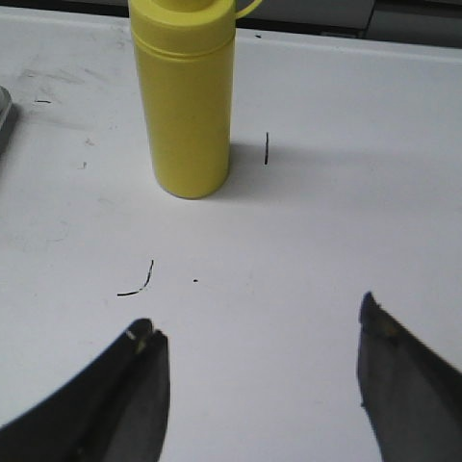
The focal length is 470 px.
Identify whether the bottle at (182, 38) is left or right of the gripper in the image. left
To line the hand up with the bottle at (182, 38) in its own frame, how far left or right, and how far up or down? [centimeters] left by 4.2, up by 7.3
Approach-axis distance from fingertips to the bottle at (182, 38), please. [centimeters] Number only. 18.4
